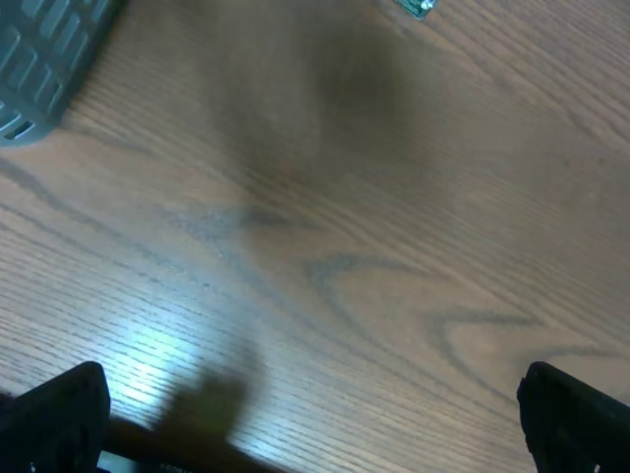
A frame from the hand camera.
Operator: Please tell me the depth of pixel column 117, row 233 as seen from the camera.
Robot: 311 mm
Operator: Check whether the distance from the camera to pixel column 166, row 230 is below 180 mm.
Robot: no
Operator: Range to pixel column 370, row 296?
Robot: 352 mm
